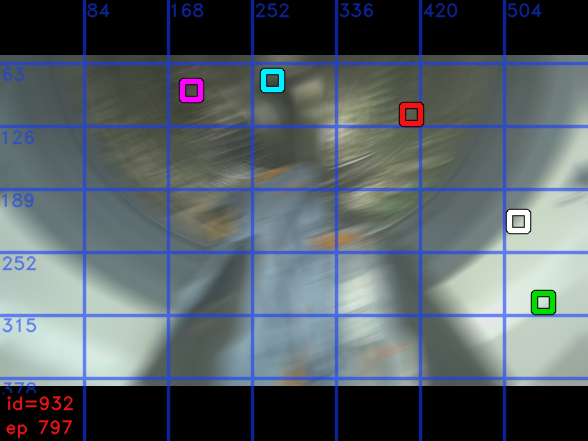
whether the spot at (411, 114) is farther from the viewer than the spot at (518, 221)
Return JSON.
{"value": true}
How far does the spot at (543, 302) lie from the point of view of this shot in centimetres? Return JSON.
{"value_cm": 24.0}
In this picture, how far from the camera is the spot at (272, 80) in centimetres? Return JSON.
{"value_cm": 47.9}
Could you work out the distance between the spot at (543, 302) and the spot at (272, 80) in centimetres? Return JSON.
{"value_cm": 44.0}
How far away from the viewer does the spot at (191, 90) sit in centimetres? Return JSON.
{"value_cm": 50.1}
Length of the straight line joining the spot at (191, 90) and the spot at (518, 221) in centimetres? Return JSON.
{"value_cm": 47.8}
